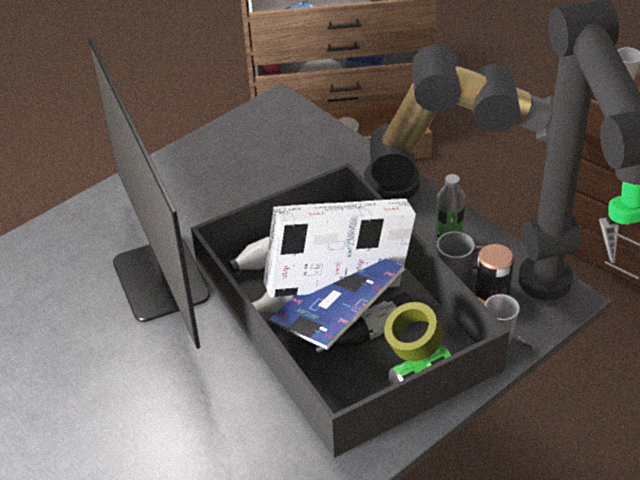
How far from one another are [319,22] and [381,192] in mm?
1208

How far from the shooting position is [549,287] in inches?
92.07

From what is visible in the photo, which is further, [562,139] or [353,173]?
[353,173]

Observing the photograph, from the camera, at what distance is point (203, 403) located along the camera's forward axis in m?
2.20

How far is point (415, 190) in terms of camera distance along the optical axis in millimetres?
2604

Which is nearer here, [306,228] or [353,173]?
[306,228]

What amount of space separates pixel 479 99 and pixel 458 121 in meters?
1.86

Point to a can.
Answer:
(494, 271)

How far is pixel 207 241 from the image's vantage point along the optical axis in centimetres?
242.8

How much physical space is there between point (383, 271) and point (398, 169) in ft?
1.24

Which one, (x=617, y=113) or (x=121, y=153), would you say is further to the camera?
(x=121, y=153)

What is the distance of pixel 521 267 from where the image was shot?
2.38 m

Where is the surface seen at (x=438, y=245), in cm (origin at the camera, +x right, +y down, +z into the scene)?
(25.4, 1.2, 237.3)

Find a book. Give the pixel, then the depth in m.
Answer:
(336, 304), 2.213 m

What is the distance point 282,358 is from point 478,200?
6.207ft

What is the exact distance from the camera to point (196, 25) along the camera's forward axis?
4753mm

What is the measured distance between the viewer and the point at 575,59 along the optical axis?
76.93 inches

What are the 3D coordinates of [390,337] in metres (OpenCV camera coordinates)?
(0.138, 0.190, 2.160)

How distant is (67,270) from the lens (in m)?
2.48
